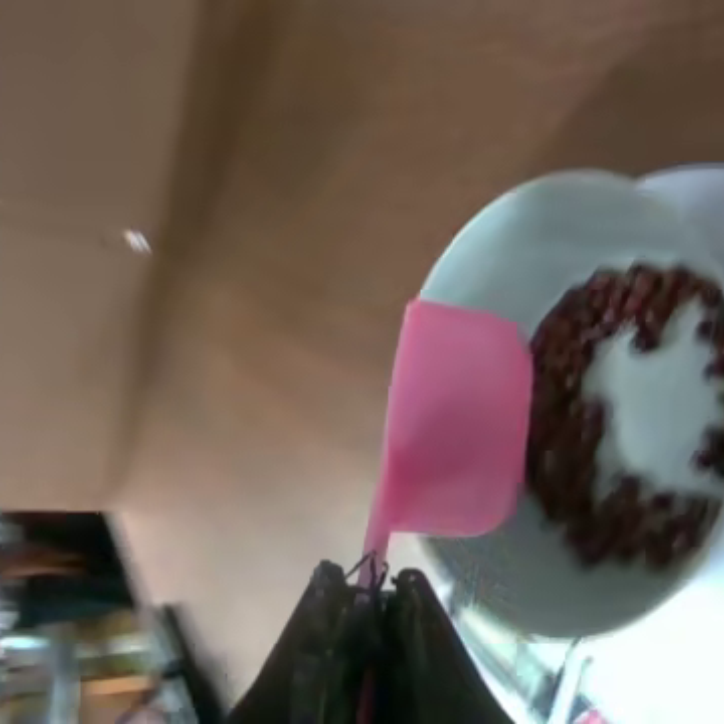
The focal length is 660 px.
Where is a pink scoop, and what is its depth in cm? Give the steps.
Location: (457, 423)
Edge pixels: (440, 533), (475, 313)
Size in pixels = √((475 − 440)² + (533 − 313)²) = 223 px
Physical size ≈ 4.0 cm
Depth = focal length × physical size / size in pixels = 660 × 4.0 / 223 = 11.8 cm
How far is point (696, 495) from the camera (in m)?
0.174
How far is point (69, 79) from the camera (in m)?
0.792
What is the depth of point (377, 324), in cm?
40.0
